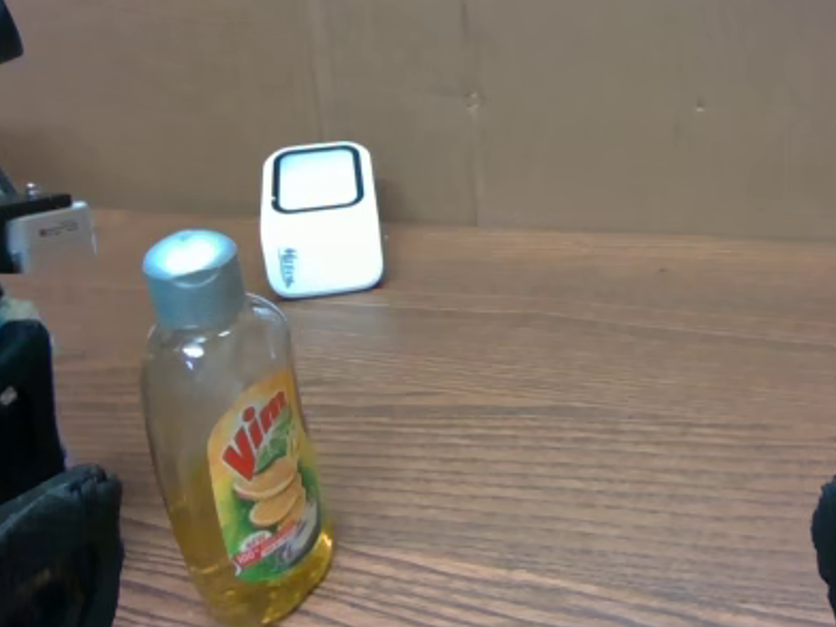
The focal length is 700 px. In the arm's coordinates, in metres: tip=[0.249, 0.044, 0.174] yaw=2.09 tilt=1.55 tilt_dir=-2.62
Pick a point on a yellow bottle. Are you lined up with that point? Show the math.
Yellow bottle: at (231, 454)
Where the gripper would land, going straight down: below the image
Offset right in the image ~ -0.097 m
Offset up in the image ~ 0.124 m
Image right, in the arm's axes = (cos(yaw), sin(yaw)) = (cos(2.09), sin(2.09)) = (-0.496, 0.868)
Image up, in the arm's axes = (-sin(yaw), cos(yaw)) = (-0.868, -0.496)
Move = offset right * image right + offset up * image up = -0.097 * (-0.496, 0.868) + 0.124 * (-0.868, -0.496) = (-0.060, -0.146) m
Target = tip + move = (0.249, 0.044) + (-0.060, -0.146) = (0.189, -0.102) m
Distance to move = sqrt((-0.060)**2 + (-0.146)**2) = 0.158 m
Lined up (within 0.02 m)? 0.158 >= 0.02, so no
